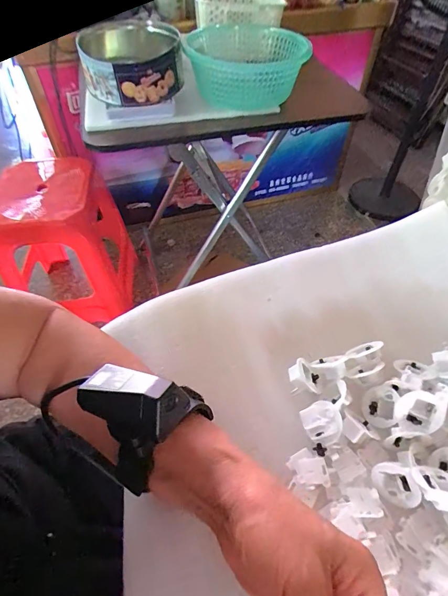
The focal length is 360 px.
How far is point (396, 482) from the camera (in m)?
0.242
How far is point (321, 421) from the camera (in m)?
0.269
